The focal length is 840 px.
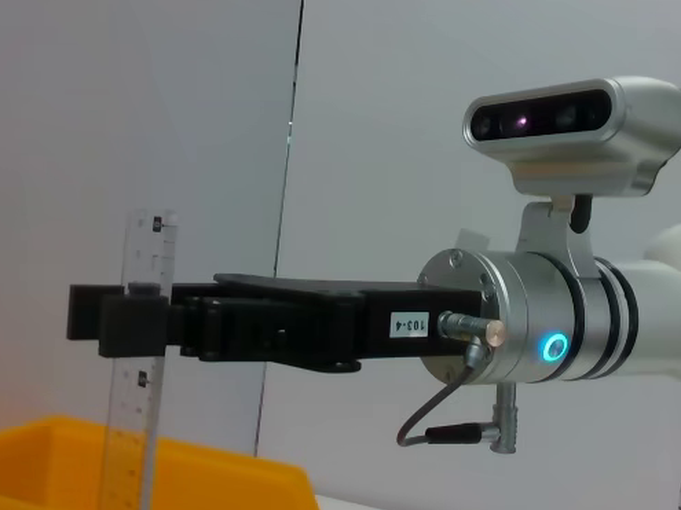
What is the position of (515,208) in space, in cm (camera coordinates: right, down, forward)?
(16.1, -4.3, 76.9)

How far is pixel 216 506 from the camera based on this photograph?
0.517 meters

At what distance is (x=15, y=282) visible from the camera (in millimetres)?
525

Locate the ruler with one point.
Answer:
[136,448]

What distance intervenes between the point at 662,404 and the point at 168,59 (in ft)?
1.658

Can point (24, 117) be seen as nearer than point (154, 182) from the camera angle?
Yes

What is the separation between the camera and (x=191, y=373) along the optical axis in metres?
0.729

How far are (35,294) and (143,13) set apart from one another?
0.216 metres

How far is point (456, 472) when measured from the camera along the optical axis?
2.593 feet

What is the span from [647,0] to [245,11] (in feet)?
1.162

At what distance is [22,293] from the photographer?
20.90 inches

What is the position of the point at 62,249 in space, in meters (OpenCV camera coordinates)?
(-0.182, -0.004, 0.559)

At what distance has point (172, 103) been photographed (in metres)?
0.651

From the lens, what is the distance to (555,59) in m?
0.757

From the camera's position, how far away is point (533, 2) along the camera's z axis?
0.763 metres

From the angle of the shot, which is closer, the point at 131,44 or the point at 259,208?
the point at 131,44

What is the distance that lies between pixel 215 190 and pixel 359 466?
12.04 inches

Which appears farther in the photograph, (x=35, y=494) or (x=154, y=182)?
(x=154, y=182)
